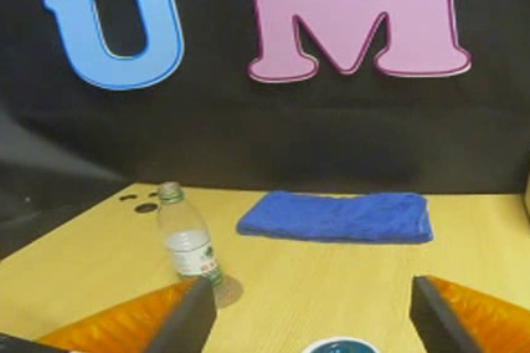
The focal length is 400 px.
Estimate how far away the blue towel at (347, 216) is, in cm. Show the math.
Actual size ≈ 35.3 cm
Edges: (243, 216), (428, 217)
Apparent size = √((428 - 243)² + (217 - 216)²) = 185 px
Depth = focal length · actual size / apparent size = 400 · 35.3 / 185 = 76.3 cm
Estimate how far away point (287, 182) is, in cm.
82.1
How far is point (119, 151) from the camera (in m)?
0.852
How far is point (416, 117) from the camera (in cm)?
69.5
